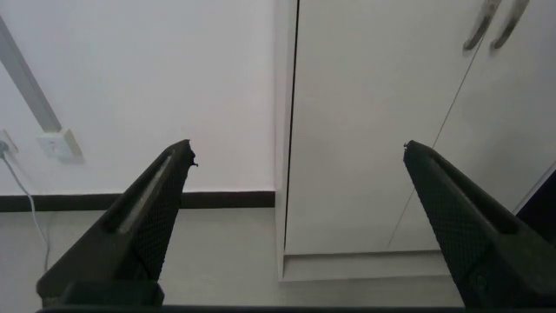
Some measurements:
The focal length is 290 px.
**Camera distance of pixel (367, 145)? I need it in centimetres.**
41.0

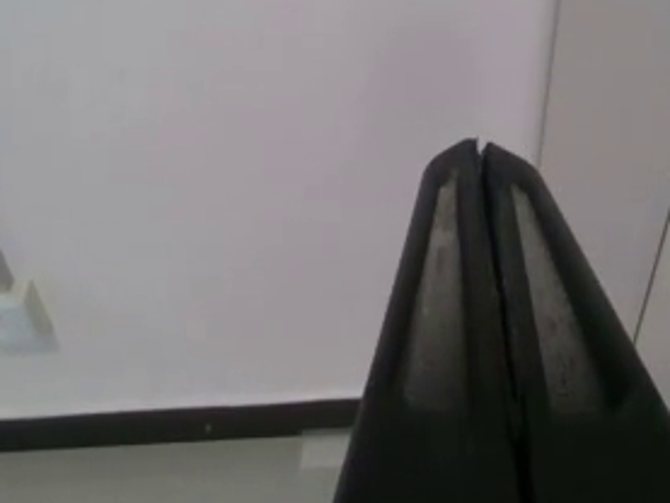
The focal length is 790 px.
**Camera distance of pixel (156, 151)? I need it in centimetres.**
66.5

